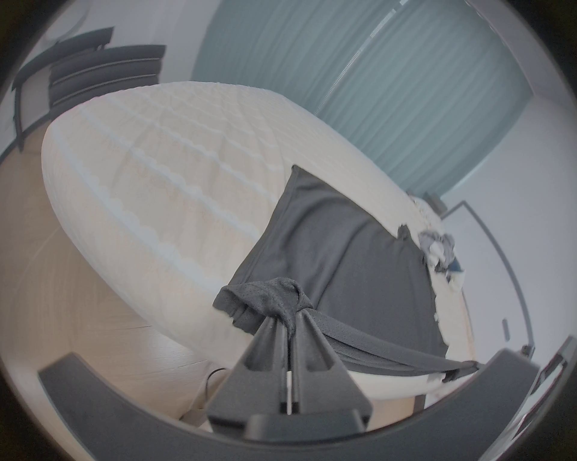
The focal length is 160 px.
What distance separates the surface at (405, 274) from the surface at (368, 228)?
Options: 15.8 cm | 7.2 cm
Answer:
15.8 cm
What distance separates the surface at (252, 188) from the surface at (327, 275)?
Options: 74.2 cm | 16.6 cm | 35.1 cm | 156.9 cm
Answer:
16.6 cm
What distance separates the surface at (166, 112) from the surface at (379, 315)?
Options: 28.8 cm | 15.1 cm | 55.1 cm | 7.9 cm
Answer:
55.1 cm
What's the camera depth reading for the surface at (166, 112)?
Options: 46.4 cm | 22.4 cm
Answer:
22.4 cm
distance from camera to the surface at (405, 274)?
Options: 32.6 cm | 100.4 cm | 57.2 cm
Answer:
32.6 cm
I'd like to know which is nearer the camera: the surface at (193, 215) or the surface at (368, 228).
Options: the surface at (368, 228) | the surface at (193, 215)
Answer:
the surface at (193, 215)
